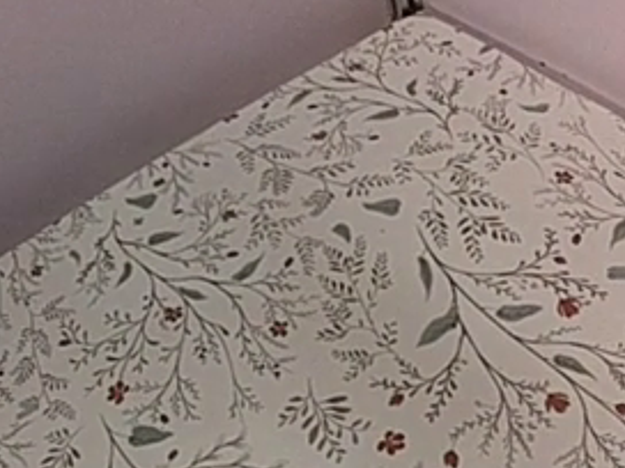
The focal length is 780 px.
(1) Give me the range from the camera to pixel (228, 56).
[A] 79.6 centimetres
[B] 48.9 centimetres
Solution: A
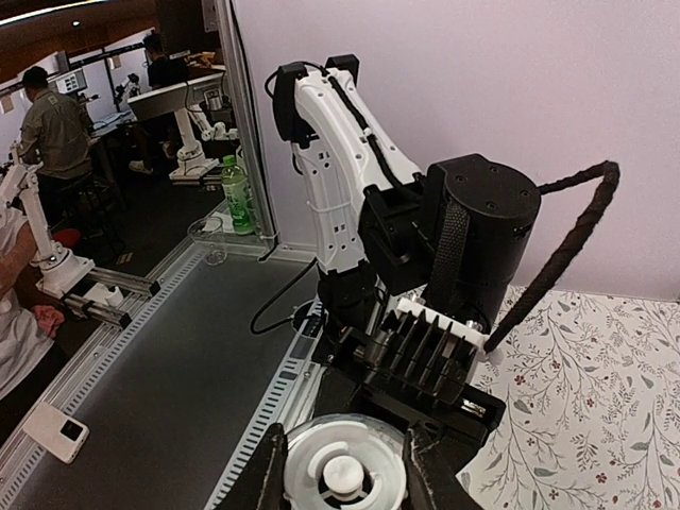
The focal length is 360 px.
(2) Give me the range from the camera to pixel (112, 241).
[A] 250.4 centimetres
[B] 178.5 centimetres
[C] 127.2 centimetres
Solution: A
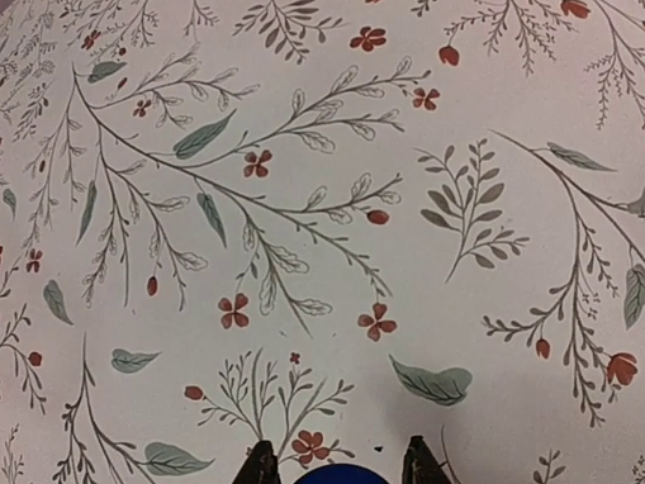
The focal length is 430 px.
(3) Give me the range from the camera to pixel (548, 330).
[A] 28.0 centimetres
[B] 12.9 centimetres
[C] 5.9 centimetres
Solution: B
